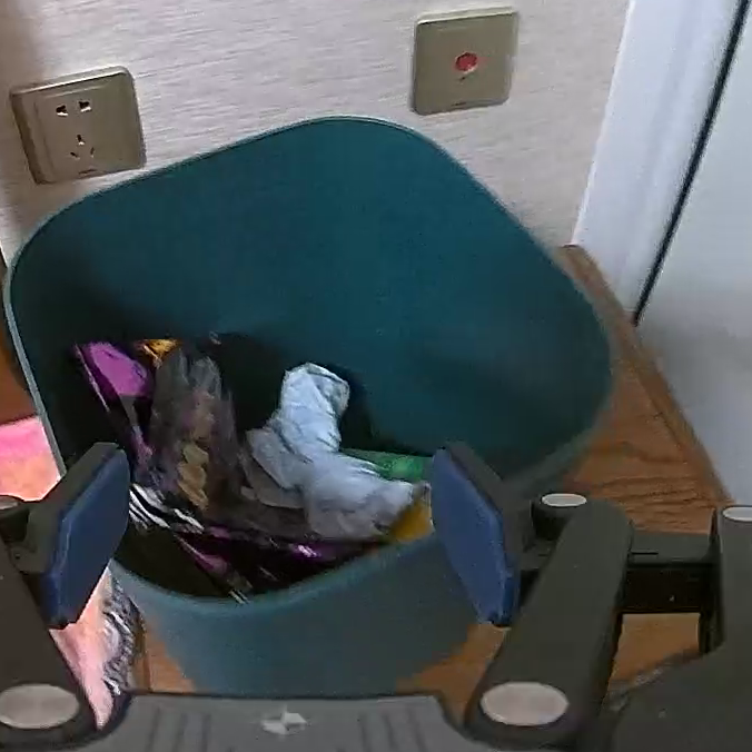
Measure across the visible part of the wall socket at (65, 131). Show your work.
Physical size ≈ 8.9 cm
Edge pixels: (21, 141), (139, 115)
Size in the image = √((139 − 21)² + (141 − 115)²) = 121 px
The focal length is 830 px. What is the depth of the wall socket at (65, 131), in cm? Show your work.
Depth = focal length × physical size / size in the image = 830 × 8.9 / 121 = 61.0 cm
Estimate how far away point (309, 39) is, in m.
0.572
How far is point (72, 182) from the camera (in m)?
0.618
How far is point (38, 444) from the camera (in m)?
0.610
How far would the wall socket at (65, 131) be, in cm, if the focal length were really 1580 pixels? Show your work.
Depth = focal length × physical size / size in the image = 1580 × 8.9 / 121 = 116.2 cm
